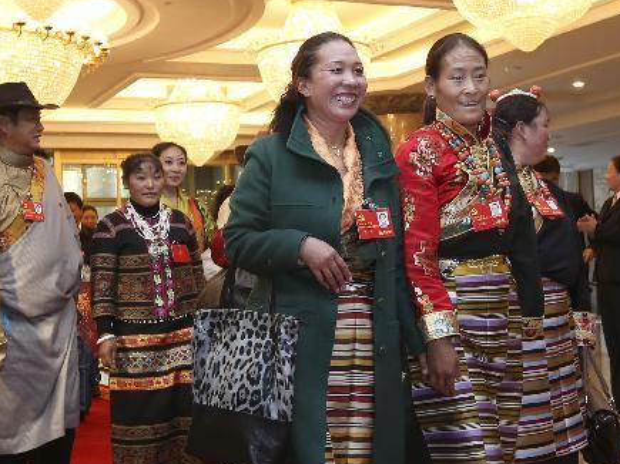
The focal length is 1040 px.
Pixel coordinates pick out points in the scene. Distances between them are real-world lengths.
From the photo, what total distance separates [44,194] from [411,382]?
180cm

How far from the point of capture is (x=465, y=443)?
241cm

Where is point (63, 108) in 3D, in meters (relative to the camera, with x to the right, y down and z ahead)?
(-3.18, -1.59, 13.26)

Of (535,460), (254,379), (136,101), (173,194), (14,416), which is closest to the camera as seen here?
(254,379)

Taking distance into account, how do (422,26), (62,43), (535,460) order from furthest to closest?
(422,26) > (62,43) > (535,460)

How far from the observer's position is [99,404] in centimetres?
742

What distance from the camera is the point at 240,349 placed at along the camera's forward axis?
7.44ft

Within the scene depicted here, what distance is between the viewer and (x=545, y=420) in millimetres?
3009

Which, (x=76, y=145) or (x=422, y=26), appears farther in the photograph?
(x=76, y=145)

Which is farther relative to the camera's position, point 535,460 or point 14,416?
point 14,416

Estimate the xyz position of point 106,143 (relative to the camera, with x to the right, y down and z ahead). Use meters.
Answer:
(-2.98, -1.30, 15.08)

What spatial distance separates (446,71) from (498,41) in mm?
7745

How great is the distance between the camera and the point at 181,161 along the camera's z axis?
4.80m

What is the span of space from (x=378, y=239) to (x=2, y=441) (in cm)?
186

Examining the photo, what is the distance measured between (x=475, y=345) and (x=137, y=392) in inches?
69.2

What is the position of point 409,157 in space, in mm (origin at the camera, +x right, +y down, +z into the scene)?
(240, -181, 2517)

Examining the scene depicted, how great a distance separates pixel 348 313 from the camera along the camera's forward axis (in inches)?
90.1

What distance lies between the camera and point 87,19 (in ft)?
29.6

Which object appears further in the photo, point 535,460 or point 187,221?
point 187,221

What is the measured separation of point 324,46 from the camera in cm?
240

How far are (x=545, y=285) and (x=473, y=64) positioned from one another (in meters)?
0.89

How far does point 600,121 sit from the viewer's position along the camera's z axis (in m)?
13.8

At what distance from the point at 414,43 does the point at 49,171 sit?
698 cm
